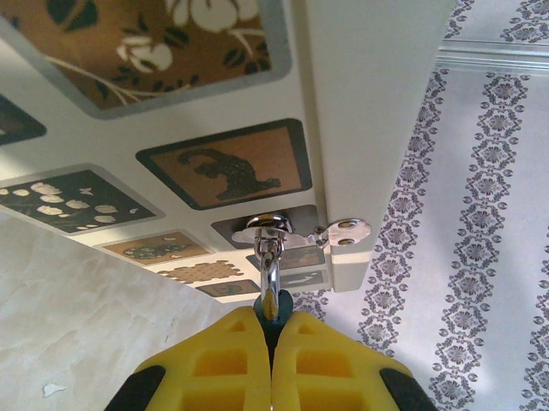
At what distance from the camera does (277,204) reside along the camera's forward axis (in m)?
0.082

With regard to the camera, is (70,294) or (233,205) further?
(70,294)

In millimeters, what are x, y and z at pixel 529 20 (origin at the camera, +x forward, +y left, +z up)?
(537, -419, 303)

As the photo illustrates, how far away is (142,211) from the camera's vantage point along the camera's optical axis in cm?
8.5

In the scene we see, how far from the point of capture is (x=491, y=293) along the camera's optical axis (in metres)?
0.572

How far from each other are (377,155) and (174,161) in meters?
0.039

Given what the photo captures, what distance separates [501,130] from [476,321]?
34.3cm

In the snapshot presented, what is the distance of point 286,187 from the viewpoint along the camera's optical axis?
76mm

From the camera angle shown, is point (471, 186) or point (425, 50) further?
point (471, 186)

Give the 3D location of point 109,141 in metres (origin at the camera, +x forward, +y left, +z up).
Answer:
(0.060, 0.029, 0.012)

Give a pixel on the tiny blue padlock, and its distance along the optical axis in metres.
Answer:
[276, 305], 0.086 metres

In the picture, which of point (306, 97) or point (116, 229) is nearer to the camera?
point (306, 97)

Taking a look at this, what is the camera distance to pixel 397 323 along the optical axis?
1.977ft

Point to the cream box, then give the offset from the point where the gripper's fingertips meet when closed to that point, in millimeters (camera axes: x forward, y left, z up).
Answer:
[360,103], offset (-40, -14, 51)

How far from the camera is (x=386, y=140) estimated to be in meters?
0.061

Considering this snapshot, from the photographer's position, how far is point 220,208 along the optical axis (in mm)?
84

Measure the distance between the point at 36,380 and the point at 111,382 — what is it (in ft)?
0.222

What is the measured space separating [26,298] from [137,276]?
81mm

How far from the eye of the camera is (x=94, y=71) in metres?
0.047
